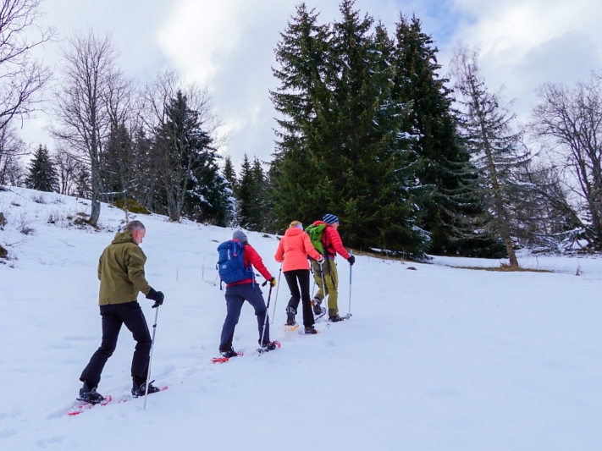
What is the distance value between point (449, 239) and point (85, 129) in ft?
64.8

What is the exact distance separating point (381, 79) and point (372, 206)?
6.59 m

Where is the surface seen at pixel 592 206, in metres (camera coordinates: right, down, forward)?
(15.24, -1.02, 19.97)

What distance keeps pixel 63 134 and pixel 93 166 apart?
1963mm

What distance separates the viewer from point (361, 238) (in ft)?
58.2

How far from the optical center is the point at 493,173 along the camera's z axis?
1879cm

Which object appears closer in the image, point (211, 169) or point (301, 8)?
point (301, 8)

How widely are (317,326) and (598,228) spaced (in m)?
26.1

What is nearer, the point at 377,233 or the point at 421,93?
the point at 377,233

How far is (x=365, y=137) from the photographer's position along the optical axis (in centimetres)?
1862

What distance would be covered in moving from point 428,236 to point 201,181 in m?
16.8

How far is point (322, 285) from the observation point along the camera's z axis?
7.15 metres

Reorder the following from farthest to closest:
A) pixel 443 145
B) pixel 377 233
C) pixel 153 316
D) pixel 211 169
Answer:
pixel 211 169, pixel 443 145, pixel 377 233, pixel 153 316

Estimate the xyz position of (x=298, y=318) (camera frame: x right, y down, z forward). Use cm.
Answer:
(-5, 180, 724)

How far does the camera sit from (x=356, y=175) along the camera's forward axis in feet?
58.5

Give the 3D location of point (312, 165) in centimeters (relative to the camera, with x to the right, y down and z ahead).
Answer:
(52, -288, 1791)

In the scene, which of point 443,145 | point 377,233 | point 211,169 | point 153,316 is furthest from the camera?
point 211,169

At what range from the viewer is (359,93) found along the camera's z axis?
18.2 meters

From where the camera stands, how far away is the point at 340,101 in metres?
19.0

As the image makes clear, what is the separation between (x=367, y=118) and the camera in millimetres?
17745

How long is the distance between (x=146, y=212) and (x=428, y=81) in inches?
753

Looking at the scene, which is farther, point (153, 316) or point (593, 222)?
point (593, 222)

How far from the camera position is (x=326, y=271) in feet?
22.5
